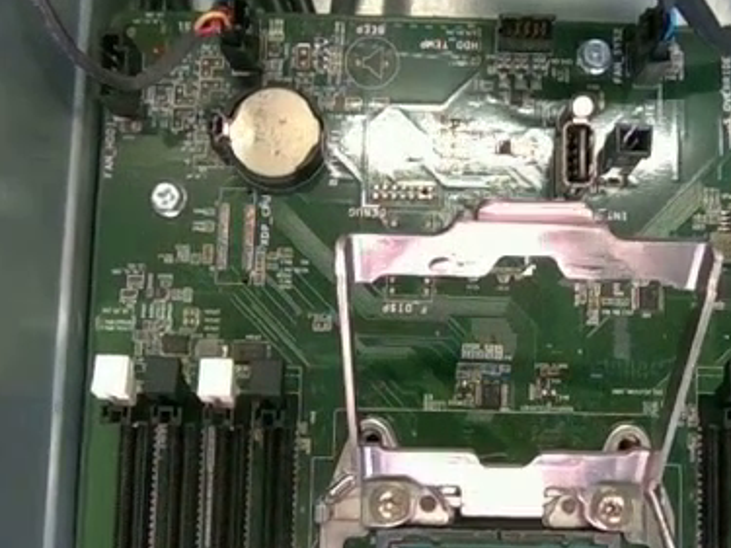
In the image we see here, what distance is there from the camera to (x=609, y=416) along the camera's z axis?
0.533ft

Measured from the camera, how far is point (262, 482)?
0.538 ft

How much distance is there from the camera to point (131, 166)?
180 mm

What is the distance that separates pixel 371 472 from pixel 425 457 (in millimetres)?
12

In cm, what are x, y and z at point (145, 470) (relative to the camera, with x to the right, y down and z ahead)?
(-4.6, 4.2, 16.5)

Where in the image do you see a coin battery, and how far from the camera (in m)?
(275, 141), 0.172 m

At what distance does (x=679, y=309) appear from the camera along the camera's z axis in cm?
16.5

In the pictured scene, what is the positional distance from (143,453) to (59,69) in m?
0.081

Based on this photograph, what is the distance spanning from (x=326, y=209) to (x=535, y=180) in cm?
4.7

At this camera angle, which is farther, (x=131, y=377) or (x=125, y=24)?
(x=125, y=24)

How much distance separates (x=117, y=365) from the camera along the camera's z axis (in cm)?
15.5

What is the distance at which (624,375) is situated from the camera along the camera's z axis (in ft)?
0.536

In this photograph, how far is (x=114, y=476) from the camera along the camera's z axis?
6.56 inches

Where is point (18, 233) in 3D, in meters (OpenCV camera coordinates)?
(-0.065, -0.007, 0.154)

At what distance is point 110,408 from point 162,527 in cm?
2.8

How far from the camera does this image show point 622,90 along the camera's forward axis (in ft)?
0.570

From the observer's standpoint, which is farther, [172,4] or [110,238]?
[172,4]

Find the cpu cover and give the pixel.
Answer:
(517, 256)

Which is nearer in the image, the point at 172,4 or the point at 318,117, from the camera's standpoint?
the point at 318,117
